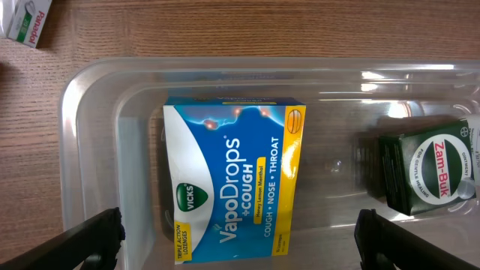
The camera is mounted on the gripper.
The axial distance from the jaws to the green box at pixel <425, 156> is 89 mm.
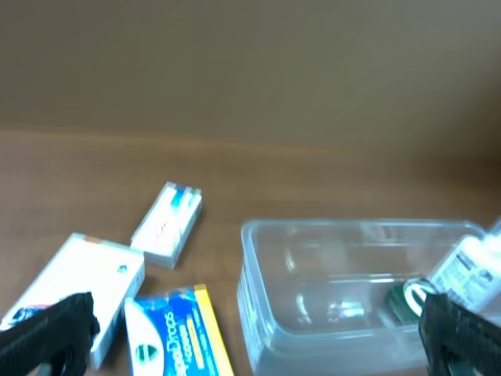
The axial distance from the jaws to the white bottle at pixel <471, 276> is 225 mm.
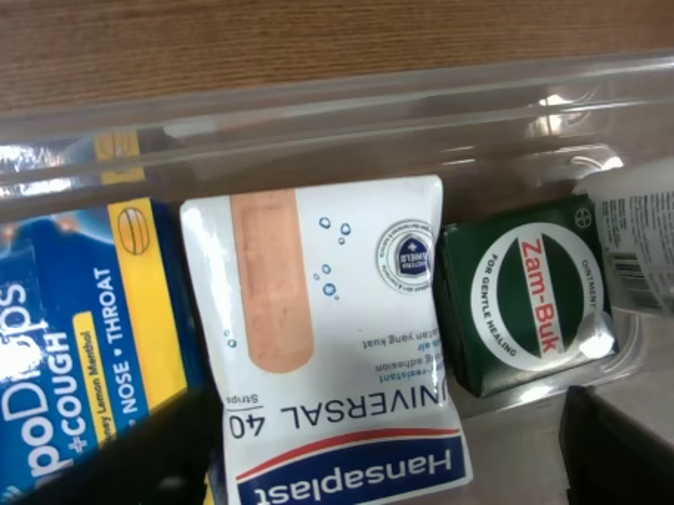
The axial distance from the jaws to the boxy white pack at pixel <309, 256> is 60 mm.
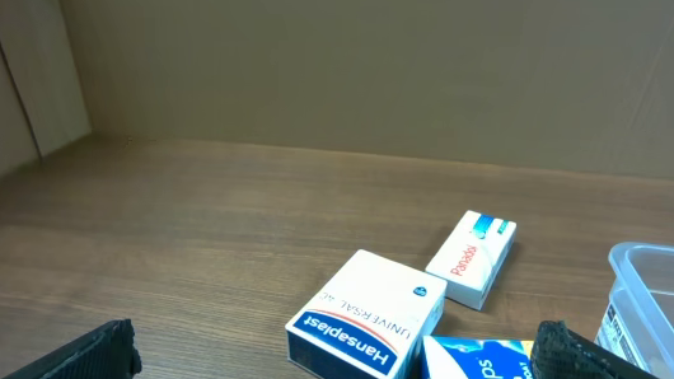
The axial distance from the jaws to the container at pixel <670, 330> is 74 mm.
